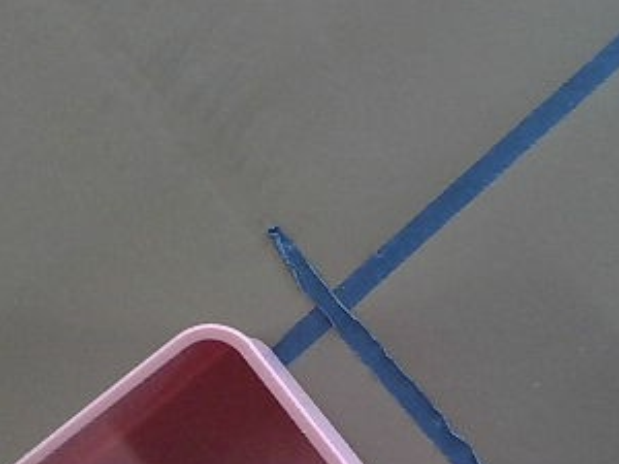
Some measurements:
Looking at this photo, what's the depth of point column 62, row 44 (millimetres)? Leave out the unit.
373
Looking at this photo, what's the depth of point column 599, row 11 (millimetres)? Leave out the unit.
367
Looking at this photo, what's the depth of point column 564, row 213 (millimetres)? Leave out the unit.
366
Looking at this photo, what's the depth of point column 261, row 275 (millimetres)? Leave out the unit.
368
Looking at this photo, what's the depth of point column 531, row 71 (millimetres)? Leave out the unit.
368
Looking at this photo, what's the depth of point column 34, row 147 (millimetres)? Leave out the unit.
372
